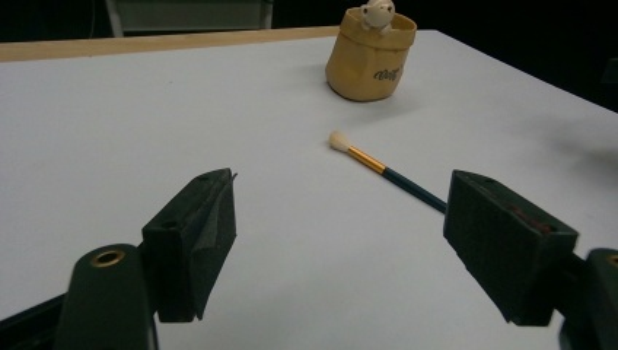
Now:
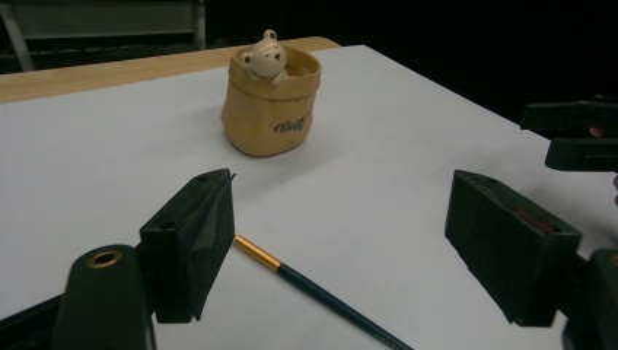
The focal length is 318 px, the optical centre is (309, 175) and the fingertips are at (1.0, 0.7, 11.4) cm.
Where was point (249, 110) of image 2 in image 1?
[356, 58]
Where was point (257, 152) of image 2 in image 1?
[356, 96]
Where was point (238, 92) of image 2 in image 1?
[348, 43]
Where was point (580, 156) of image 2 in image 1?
out of view
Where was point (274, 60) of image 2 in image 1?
[387, 12]
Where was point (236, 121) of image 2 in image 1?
[341, 70]
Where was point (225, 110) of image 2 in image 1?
[330, 62]
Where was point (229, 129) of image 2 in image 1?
[333, 77]
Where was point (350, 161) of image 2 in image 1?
[433, 112]
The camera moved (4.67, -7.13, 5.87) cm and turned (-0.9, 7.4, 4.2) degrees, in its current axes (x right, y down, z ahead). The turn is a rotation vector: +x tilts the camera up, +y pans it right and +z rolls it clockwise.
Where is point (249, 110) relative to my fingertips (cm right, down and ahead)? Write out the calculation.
Match in image 1: (356, 58)
Lens distortion: small
Corrected for the turn = (356, 58) rotated by (0.9, -7.4, -4.2) degrees = (306, 52)
Parallax in y = 52 - 110 = -58 px
Pixels from centre = 52 - 175 = -123 px
Depth = (focal length * move down - pixels from centre * move ahead) / parallax = (318 * (-7.13) - (-123) * 5.87) / (-58) = (-2267.34 - (-722.01)) / (-58) = -1545.33 / (-58) = 26.6 cm
Right of the camera = (x - centre x) * depth / focal length = (249 - 309) * 26.6 / 318 = -5.0 cm
Down from the camera = (y - centre y) * depth / focal length = (110 - 175) * 26.6 / 318 = -5.4 cm
From the fingertips = (right, down, depth) - fingertips = (-5.0, -5.4, 26.6) - (1.0, 0.7, 11.4) = (-6.0, -6.1, 15.2) cm
If I closed now, would that point be between the fingertips? no
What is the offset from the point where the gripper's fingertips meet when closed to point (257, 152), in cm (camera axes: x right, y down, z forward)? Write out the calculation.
Match in image 1: (356, 96)
Lens distortion: small
Corrected for the turn = (356, 96) rotated by (0.9, -7.4, -4.2) degrees = (309, 90)
Parallax in y = 90 - 152 = -62 px
Pixels from centre = 90 - 175 = -85 px
Depth = (focal length * move down - pixels from centre * move ahead) / parallax = (318 * (-7.13) - (-85) * 5.87) / (-62) = (-2267.34 - (-498.95)) / (-62) = -1768.39 / (-62) = 28.5 cm
Right of the camera = (x - centre x) * depth / focal length = (257 - 309) * 28.5 / 318 = -4.7 cm
Down from the camera = (y - centre y) * depth / focal length = (152 - 175) * 28.5 / 318 = -2.1 cm
From the fingertips = (right, down, depth) - fingertips = (-4.7, -2.1, 28.5) - (1.0, 0.7, 11.4) = (-5.7, -2.8, 17.1) cm
If I closed now, would that point be between the fingertips? no
